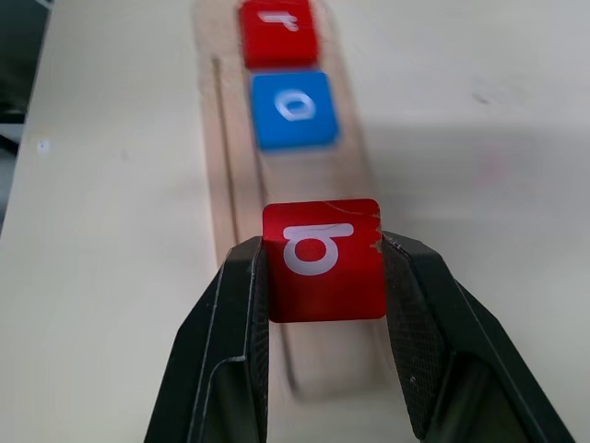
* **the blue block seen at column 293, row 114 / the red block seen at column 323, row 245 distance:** 2.7 inches.
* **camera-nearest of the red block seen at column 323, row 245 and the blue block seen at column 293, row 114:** The red block.
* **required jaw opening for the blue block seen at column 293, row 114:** 1.3 inches.
